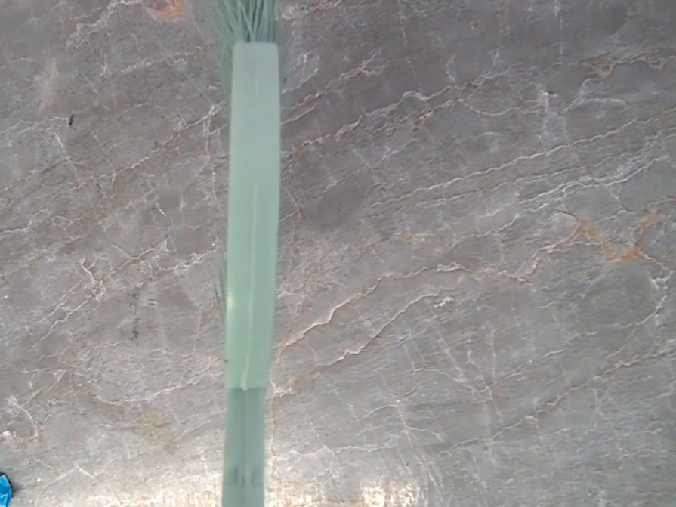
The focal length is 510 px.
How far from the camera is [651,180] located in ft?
0.94

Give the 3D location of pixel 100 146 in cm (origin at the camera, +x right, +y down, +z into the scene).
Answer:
(-13.0, -5.5, 26.4)

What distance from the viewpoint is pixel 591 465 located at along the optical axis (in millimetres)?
284

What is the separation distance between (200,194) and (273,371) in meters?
0.10

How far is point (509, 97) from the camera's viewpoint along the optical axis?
28.1cm

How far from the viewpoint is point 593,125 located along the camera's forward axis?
11.20 inches

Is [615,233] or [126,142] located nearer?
[126,142]

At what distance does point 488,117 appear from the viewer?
28.0cm

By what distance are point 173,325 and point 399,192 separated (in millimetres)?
136

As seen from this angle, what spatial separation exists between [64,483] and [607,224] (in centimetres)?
31.7

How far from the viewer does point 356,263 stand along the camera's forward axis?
27.4cm

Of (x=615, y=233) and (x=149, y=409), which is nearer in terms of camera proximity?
(x=149, y=409)

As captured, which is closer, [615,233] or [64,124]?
[64,124]

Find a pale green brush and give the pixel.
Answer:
(254, 187)

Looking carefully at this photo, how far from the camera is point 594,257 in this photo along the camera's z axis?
0.933 feet

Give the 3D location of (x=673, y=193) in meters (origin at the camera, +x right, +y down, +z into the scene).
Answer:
(0.155, -0.024, 0.287)

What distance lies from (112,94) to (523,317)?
24.1 cm

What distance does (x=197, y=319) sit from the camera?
10.52 inches
